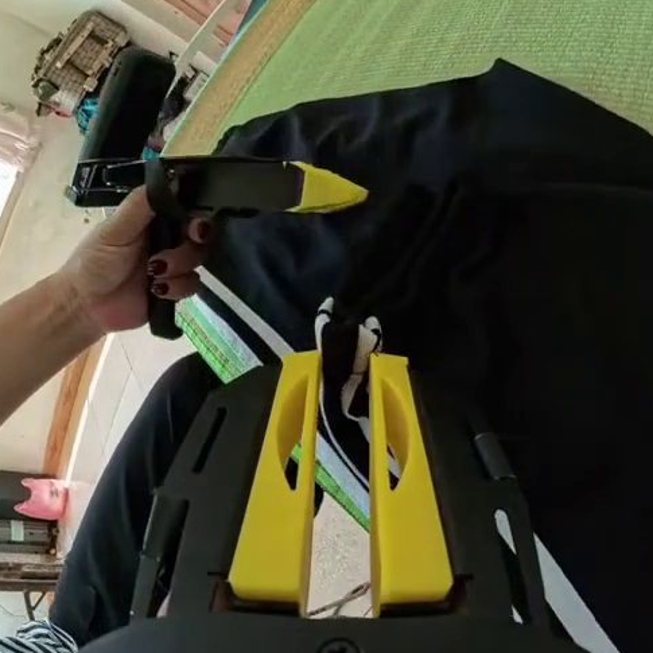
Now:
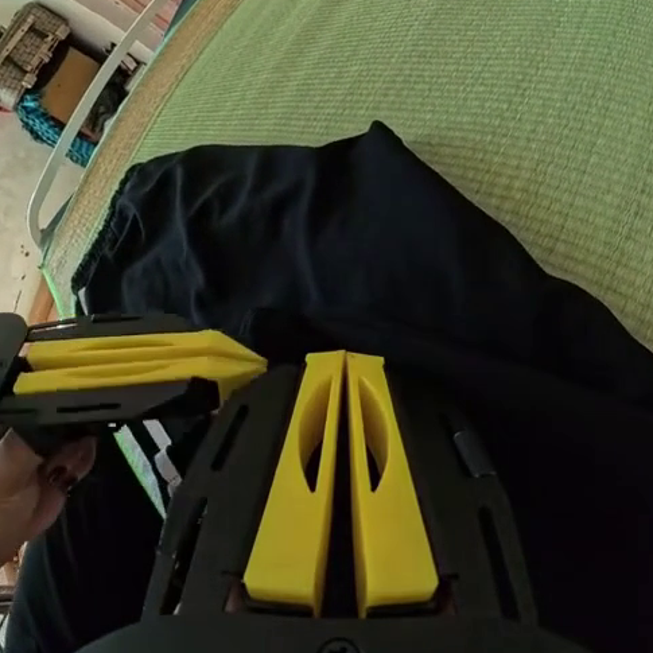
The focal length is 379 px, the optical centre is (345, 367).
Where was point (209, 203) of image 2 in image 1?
[334, 135]
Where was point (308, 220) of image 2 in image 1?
[443, 136]
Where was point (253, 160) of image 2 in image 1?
[375, 100]
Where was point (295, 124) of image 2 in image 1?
[407, 75]
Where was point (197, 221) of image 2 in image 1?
[323, 149]
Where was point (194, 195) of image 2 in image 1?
[316, 131]
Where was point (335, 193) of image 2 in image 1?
[466, 115]
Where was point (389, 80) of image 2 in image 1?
[493, 39]
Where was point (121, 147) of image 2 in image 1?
[204, 125]
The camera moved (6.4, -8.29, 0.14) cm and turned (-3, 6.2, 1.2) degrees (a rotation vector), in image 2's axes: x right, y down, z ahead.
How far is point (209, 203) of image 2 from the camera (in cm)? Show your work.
Match in image 1: (334, 135)
Lens distortion: too large to triangulate
Depth: about 29.1 cm
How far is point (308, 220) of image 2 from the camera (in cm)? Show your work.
Match in image 1: (443, 136)
Lens distortion: too large to triangulate
Depth: about 23.0 cm
